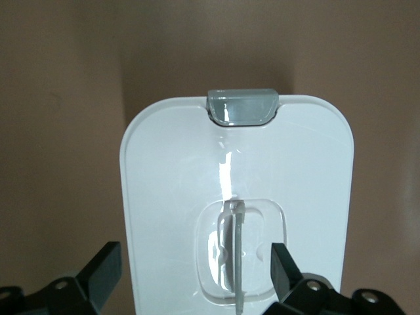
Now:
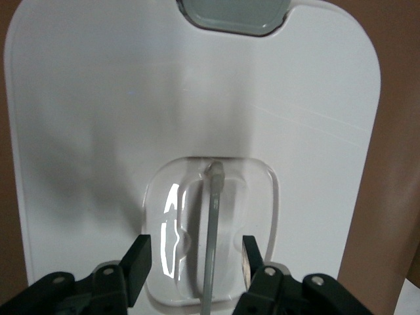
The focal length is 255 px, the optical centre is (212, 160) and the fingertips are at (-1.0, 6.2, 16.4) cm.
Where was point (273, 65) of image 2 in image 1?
[272, 141]
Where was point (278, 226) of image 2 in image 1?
[287, 241]
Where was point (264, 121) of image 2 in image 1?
[270, 175]
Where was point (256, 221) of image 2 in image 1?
[272, 238]
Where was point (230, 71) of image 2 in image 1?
[245, 148]
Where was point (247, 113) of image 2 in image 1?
[258, 171]
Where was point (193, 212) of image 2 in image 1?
[227, 235]
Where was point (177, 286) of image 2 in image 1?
[221, 284]
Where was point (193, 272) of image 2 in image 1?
[231, 274]
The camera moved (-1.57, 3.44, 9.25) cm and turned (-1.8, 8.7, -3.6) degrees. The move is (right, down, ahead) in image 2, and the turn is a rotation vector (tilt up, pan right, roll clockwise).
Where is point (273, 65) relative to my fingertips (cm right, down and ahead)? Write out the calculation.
Same point in image 1: (272, 141)
Lens distortion: small
Corrected for the turn = (272, 141) rotated by (1.8, -8.7, 3.6) degrees = (234, 136)
Shift in y = 136 - 65 = 71 px
Pixels from centre = 136 - 160 = -24 px
Depth = (focal length × move down - pixels from centre × move ahead) / shift = (255 × 3.44 - (-24) × 9.25) / 71 = (877.2 - (-222)) / 71 = 1099.2 / 71 = 15.5 cm
Right of the camera = (x - centre x) × depth / focal length = (273 - 212) × 15.5 / 255 = 3.7 cm
Down from the camera = (y - centre y) × depth / focal length = (65 - 160) × 15.5 / 255 = -5.8 cm
From the fingertips = (right, down, depth) - fingertips = (3.7, -5.8, 15.5) - (-1.0, 6.2, 16.4) = (4.7, -12.0, -0.9) cm
Between the fingers? no
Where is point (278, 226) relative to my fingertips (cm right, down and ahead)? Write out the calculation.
Same point in image 1: (287, 241)
Lens distortion: small
Corrected for the turn = (287, 241) rotated by (1.8, -8.7, 3.6) degrees = (241, 233)
Shift in x = 241 - 278 = -37 px
Pixels from centre = 241 - 212 = 29 px
Depth = (focal length × move right - pixels from centre × move ahead) / shift = (255 × (-1.57) - 29 × 9.25) / (-37) = (-400.35 - 268.25) / (-37) = -668.6 / (-37) = 18.1 cm
Right of the camera = (x - centre x) × depth / focal length = (278 - 212) × 18.1 / 255 = 4.7 cm
Down from the camera = (y - centre y) × depth / focal length = (226 - 160) × 18.1 / 255 = 4.7 cm
From the fingertips = (right, down, depth) - fingertips = (4.7, 4.7, 18.1) - (-1.0, 6.2, 16.4) = (5.7, -1.5, 1.7) cm
Between the fingers? no
